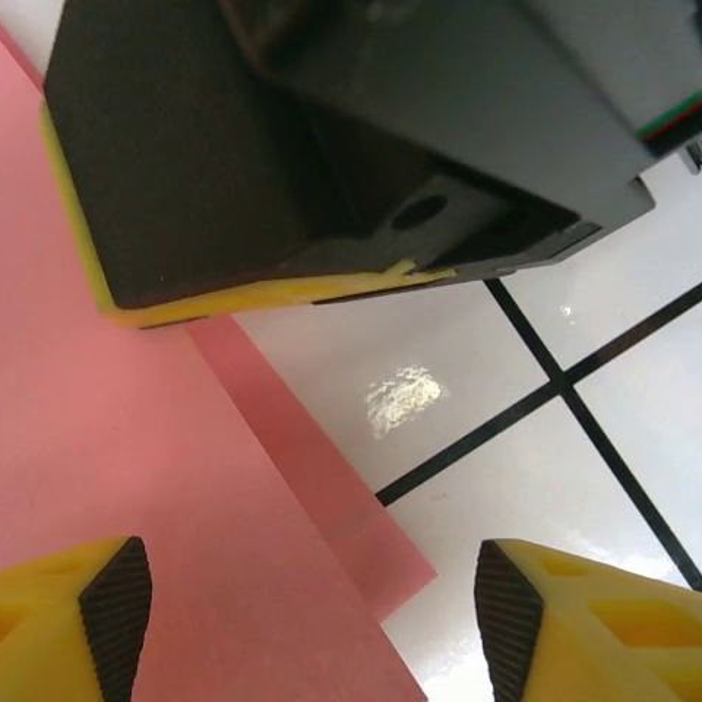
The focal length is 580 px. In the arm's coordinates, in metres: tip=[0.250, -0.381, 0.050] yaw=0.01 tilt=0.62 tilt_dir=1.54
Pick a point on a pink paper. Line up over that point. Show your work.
Pink paper: pixel (16, 427)
Spot straight below the gripper: (305, 528)
Offset right in the image ≈ -0.070 m
Offset up in the image ≈ 0.024 m
Image right, in the arm's axes = (cos(yaw), sin(yaw)) = (cos(0.01), sin(0.01)) = (1.000, 0.010)
Image up, in the arm's axes = (-sin(yaw), cos(yaw)) = (-0.010, 1.000)
Move = offset right × image right + offset up × image up = -0.070 × (1.000, 0.010) + 0.024 × (-0.010, 1.000) = (-0.070, 0.023) m
Target = tip + move = (0.250, -0.381) + (-0.070, 0.023) = (0.180, -0.358) m
Length of the move = √((-0.070)² + 0.023²) = 0.074 m
Lined up already (within 0.02 m)? 0.074 ≥ 0.02, so no
